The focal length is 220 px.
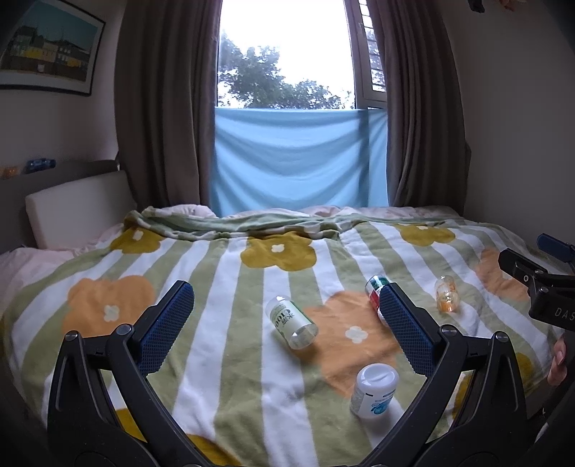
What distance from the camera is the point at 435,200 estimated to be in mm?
1056

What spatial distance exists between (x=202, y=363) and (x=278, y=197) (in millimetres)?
1007

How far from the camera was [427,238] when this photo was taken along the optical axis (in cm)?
70.1

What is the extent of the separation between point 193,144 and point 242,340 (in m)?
0.87

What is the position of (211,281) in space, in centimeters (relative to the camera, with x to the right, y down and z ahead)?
(-20.3, 14.8, 57.5)

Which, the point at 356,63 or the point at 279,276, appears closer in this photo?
the point at 279,276

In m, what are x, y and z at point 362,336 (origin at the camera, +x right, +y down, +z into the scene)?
(0.149, 0.211, 0.374)

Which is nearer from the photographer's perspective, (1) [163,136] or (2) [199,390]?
(2) [199,390]

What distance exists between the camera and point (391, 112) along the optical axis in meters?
0.88

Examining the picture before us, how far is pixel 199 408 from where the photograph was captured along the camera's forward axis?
21.4 cm

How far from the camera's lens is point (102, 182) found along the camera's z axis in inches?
30.35

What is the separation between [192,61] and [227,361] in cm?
123.4

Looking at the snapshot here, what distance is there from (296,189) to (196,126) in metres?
0.63

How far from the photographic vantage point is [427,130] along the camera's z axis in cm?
86.8

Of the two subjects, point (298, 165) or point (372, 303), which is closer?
point (372, 303)

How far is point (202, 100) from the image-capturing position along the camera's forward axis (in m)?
0.91

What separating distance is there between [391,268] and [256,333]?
1.422 ft

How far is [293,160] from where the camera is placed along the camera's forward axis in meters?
1.16

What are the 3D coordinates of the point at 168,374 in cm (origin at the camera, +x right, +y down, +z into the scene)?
(-18.7, 23.7, 26.2)

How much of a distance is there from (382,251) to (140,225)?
2.963ft

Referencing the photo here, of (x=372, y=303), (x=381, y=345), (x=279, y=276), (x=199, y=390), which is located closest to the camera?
(x=199, y=390)

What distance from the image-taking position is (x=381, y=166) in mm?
1105

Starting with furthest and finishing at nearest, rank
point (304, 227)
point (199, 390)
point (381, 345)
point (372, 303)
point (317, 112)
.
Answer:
point (317, 112), point (304, 227), point (372, 303), point (381, 345), point (199, 390)
